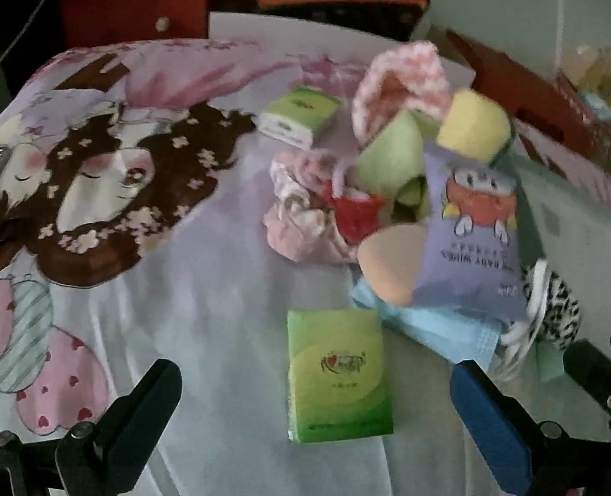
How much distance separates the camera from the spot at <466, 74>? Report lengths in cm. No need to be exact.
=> 39 centimetres
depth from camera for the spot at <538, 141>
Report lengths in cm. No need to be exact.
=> 38 centimetres
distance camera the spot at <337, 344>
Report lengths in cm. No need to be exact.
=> 14 centimetres
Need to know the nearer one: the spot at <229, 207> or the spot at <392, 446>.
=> the spot at <392, 446>
